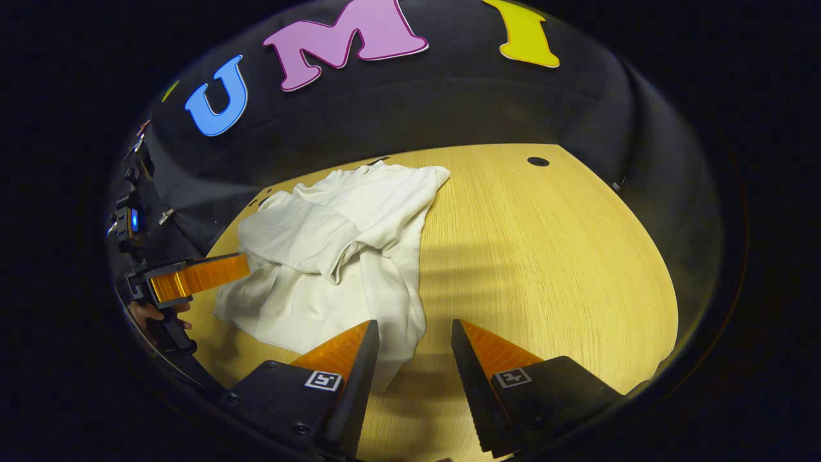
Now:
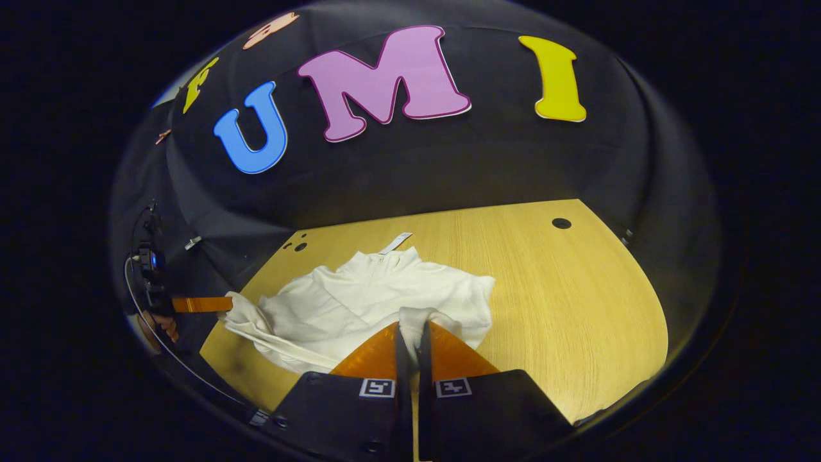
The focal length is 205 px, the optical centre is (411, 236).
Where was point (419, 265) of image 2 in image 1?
[385, 168]
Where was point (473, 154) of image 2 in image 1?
[435, 89]
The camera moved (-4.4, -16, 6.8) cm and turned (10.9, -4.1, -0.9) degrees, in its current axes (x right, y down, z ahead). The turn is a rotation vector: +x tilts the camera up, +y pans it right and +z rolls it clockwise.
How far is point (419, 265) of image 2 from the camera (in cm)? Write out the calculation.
In image 1: (385, 168)
Lens distortion: too large to triangulate
Depth ~ 42.7 cm
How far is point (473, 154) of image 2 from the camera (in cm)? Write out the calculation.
In image 1: (435, 89)
Lens distortion: too large to triangulate
Depth ~ 46.5 cm
